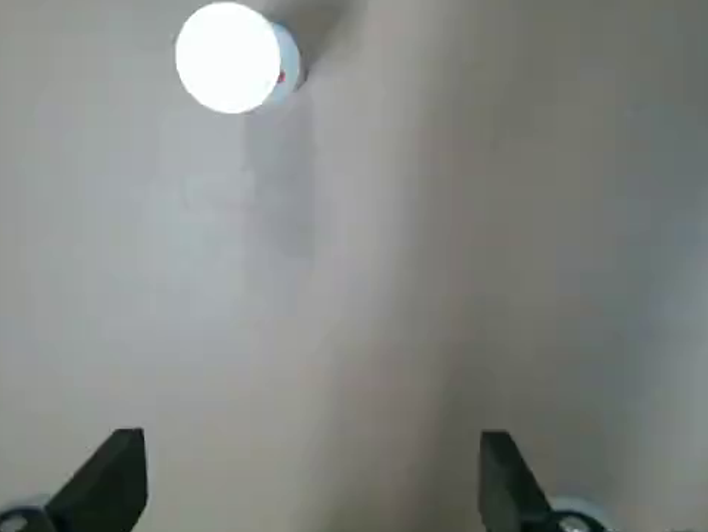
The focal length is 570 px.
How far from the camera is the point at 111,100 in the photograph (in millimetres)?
493

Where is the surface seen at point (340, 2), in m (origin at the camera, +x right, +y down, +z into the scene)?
(-0.011, -0.219, 0.468)

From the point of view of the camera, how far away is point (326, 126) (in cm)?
50.0

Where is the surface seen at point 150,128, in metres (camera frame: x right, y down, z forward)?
(-0.180, -0.122, 0.501)

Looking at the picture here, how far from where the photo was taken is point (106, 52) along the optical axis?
0.480m

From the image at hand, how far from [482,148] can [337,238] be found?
15.3cm

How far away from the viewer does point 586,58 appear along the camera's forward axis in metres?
0.482

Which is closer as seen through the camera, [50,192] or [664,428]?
[50,192]

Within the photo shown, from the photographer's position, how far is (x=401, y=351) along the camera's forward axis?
22.40 inches

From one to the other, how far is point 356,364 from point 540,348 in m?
0.183

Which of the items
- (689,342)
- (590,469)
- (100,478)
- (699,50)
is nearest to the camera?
(100,478)

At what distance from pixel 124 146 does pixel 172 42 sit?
0.335ft

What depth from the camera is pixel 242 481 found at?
61.8 cm

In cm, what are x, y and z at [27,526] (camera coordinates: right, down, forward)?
(-5.5, 4.4, 9.6)

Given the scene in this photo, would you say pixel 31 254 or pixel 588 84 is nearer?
pixel 588 84

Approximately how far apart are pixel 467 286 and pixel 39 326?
42.2 centimetres

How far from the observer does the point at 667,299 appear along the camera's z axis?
551 mm

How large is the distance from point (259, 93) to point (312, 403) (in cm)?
35.7

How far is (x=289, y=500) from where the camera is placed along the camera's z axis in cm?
62.5

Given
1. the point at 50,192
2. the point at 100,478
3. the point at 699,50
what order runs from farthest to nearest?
1. the point at 50,192
2. the point at 699,50
3. the point at 100,478

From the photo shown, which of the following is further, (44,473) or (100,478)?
(44,473)

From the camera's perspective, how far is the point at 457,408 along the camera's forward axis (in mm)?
589

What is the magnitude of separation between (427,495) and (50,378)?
414 millimetres
